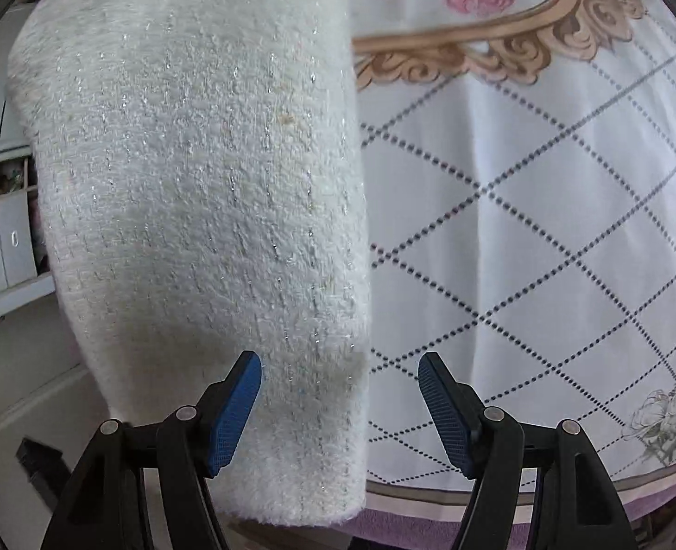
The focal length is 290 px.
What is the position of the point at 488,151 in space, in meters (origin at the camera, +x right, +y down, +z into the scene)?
(0.076, -0.063, 0.121)

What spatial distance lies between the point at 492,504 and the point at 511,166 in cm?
14.2

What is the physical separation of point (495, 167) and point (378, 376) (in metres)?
0.14

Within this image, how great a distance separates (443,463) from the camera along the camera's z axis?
0.17m

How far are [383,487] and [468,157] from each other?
26.2 centimetres

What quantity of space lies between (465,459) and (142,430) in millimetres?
89

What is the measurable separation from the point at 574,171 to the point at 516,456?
136 millimetres

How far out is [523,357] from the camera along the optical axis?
0.445ft

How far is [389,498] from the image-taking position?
0.20 meters

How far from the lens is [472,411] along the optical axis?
67 millimetres

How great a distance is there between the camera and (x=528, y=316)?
131mm

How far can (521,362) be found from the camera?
0.447 ft

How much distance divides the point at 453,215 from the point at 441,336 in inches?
2.71

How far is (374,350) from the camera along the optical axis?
0.573ft

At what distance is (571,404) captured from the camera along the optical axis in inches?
4.90

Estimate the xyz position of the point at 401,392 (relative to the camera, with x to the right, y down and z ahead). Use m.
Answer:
(0.042, 0.077, 0.173)

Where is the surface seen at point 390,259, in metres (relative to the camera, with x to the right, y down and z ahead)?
(0.029, -0.008, 0.158)

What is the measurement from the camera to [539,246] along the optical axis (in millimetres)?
121
